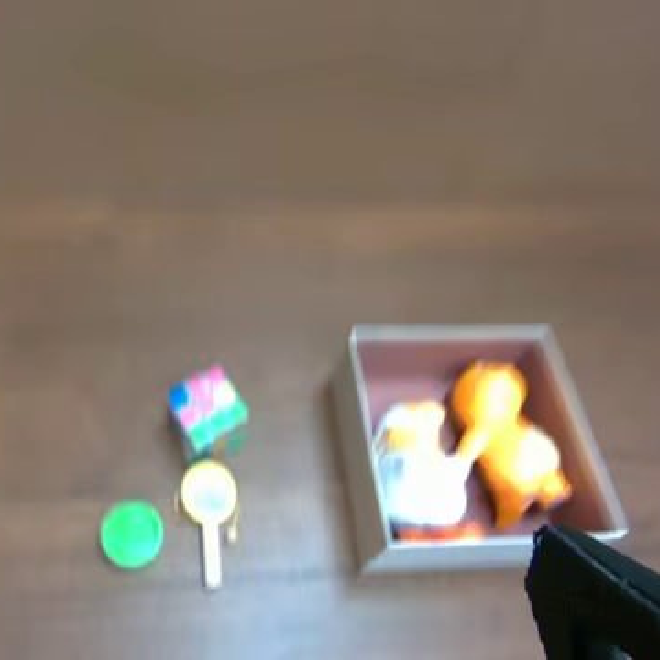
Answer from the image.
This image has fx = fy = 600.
Query: Estimate the straight-line distance from the gripper tips to the pastel puzzle cube.
Result: around 43.1 centimeters
